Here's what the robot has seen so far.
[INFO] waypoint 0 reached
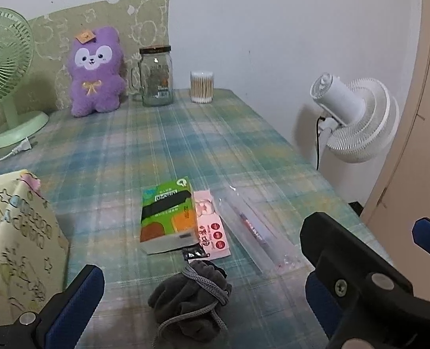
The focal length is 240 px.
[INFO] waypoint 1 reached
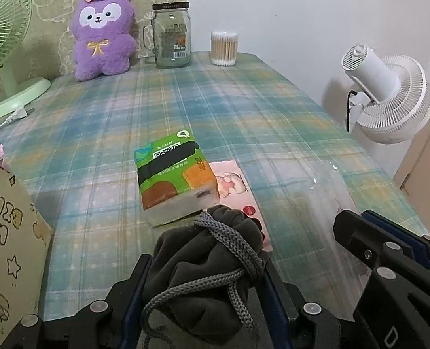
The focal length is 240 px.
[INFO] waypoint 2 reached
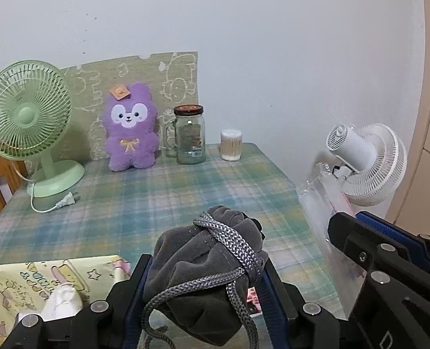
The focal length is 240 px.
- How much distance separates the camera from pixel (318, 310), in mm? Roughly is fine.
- 67 mm
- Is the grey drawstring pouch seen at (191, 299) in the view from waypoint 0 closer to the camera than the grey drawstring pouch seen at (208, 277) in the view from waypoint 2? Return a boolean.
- false
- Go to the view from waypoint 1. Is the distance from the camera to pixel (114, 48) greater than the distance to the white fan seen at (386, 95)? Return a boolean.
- false
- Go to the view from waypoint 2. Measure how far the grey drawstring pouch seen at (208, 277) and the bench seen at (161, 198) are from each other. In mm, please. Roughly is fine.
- 405 mm
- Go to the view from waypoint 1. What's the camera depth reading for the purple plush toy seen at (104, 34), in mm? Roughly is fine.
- 388 mm
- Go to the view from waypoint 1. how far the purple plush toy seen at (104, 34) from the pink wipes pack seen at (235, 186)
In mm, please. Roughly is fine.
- 422 mm
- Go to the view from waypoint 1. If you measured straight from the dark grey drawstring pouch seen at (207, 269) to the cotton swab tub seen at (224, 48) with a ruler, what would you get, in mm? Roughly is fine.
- 469 mm
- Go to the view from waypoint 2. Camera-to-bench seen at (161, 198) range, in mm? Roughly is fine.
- 476 mm
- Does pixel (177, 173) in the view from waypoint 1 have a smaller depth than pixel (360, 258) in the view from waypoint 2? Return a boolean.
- false
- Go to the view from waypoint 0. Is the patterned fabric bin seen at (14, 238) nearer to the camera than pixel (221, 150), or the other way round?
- the patterned fabric bin seen at (14, 238)
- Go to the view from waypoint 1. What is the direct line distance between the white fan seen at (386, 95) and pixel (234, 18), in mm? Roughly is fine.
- 434 mm
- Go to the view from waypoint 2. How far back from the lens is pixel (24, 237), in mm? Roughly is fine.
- 353 mm
